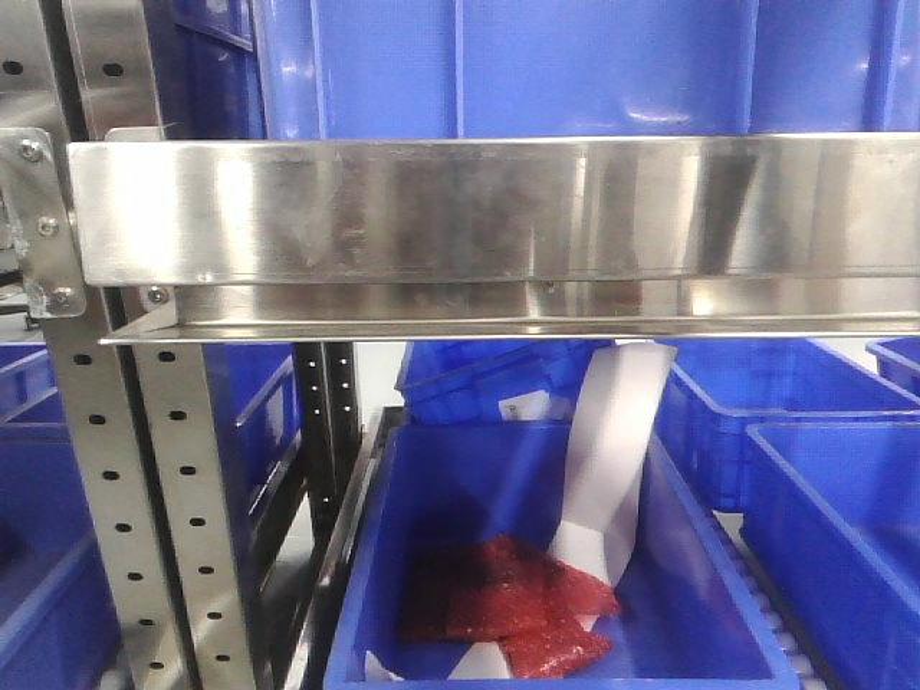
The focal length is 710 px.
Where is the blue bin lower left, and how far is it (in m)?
(49, 562), 0.983 m
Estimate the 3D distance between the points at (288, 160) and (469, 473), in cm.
69.9
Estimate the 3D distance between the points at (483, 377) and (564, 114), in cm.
65.5
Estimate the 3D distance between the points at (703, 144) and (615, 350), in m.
0.637
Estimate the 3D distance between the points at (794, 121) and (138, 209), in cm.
32.5
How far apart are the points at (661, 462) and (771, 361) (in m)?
0.680
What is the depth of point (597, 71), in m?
0.343
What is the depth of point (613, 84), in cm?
34.4
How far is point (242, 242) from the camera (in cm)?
34.8
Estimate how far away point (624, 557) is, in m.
0.927
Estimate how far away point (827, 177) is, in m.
0.340
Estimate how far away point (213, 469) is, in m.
0.555
